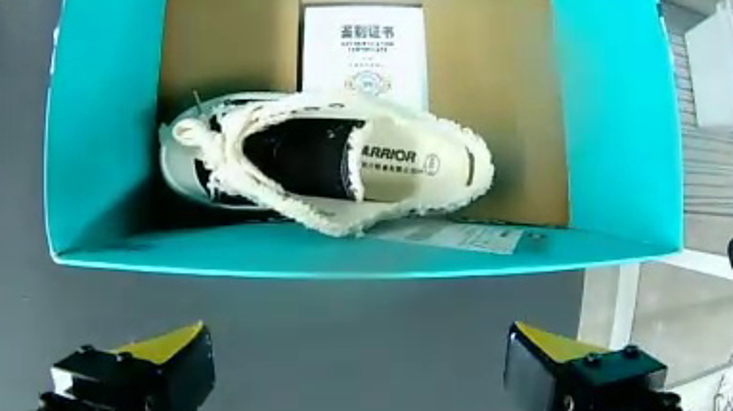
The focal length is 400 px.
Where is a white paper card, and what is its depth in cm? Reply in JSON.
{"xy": [366, 52], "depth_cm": 34.7}
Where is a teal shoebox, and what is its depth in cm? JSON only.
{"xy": [92, 81], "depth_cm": 23.4}
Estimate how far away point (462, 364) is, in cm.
35.3
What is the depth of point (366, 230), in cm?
28.0
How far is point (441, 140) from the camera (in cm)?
30.7
